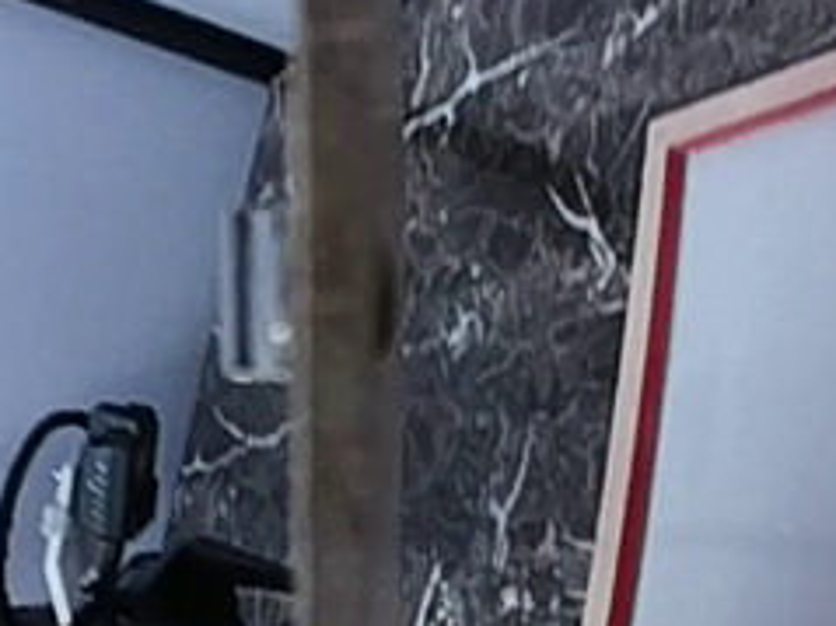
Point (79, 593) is 0.19 metres above the tabletop.
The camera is 0.33 metres above the tabletop.
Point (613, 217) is 0.00 metres above the tabletop.
